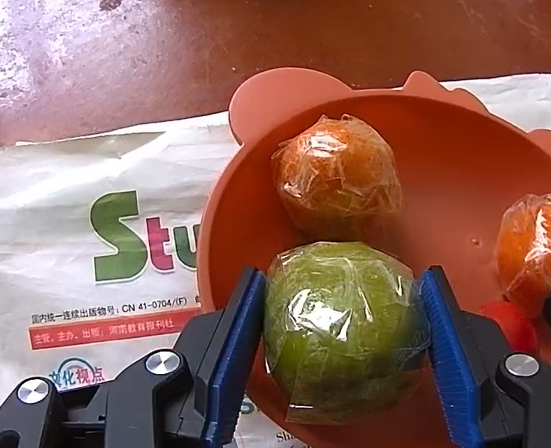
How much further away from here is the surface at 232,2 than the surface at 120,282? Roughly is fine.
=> 71 millimeters
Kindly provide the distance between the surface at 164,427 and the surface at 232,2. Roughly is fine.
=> 206 millimeters
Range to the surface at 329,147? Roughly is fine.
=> 130 millimeters
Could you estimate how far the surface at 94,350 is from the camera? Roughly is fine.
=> 132 millimeters
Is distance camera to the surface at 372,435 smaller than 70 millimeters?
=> no
